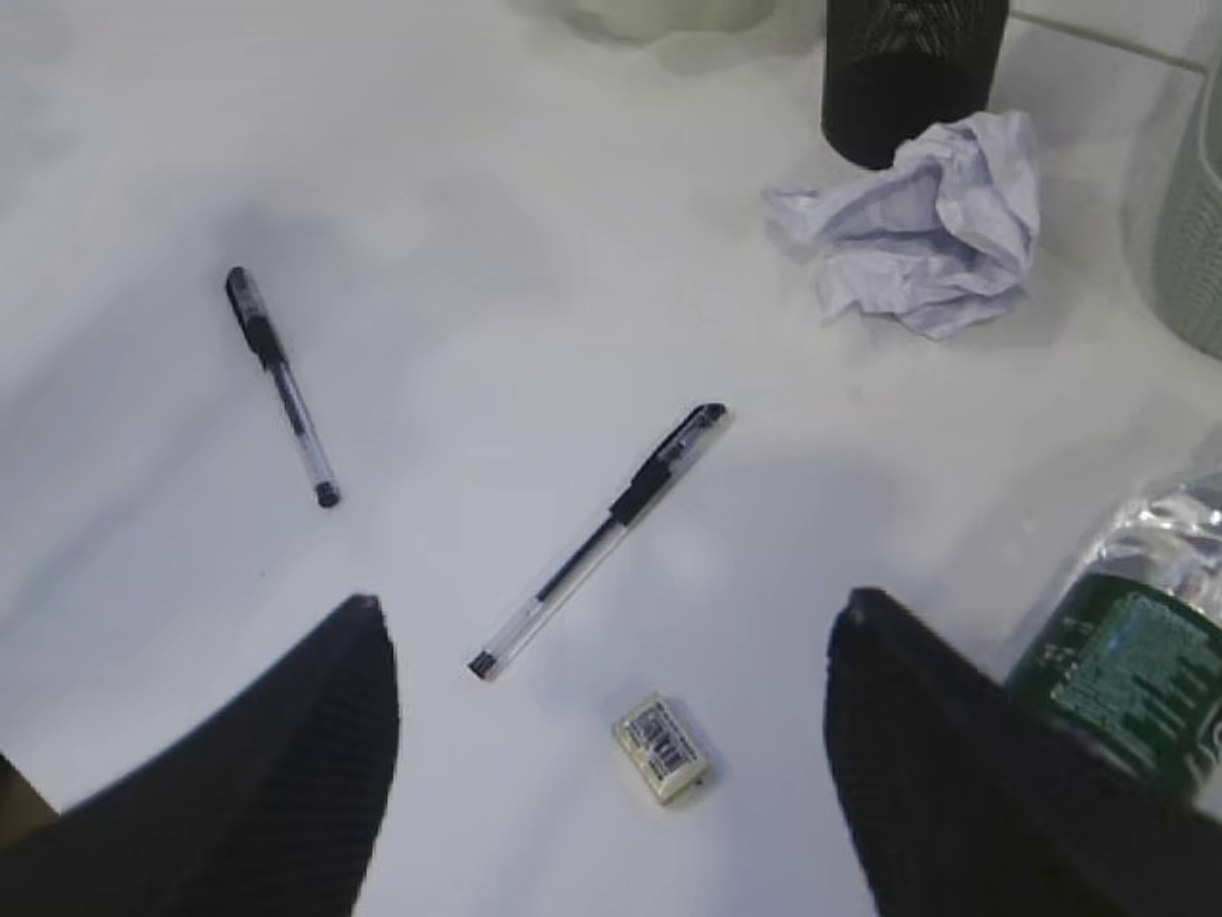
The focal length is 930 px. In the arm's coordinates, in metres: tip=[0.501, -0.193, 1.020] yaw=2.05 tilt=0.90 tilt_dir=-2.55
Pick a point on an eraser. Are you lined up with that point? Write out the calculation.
Eraser: pixel (659, 747)
Where the gripper would land if it went straight down: (689, 790)
Offset right in the image ≈ -0.010 m
Offset up in the image ≈ 0.014 m
Image right, in the arm's axes = (cos(yaw), sin(yaw)) = (cos(2.05), sin(2.05)) = (-0.461, 0.887)
Image up, in the arm's axes = (-sin(yaw), cos(yaw)) = (-0.887, -0.461)
Move = offset right × image right + offset up × image up = -0.010 × (-0.461, 0.887) + 0.014 × (-0.887, -0.461) = (-0.008, -0.015) m
New position = tip + move = (0.501, -0.193) + (-0.008, -0.015) = (0.493, -0.208) m
Distance to move = √((-0.008)² + (-0.015)²) = 0.017 m
Lined up (within 0.02 m)? 0.017 < 0.02, so yes
